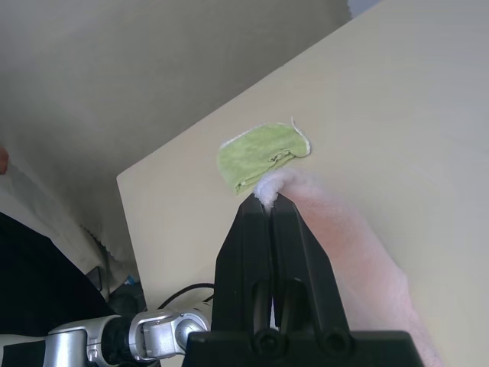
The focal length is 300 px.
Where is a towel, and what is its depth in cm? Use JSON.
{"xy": [262, 149], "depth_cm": 58.6}
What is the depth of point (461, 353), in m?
0.309
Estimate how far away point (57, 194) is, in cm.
112.6
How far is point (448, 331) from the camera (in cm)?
32.3
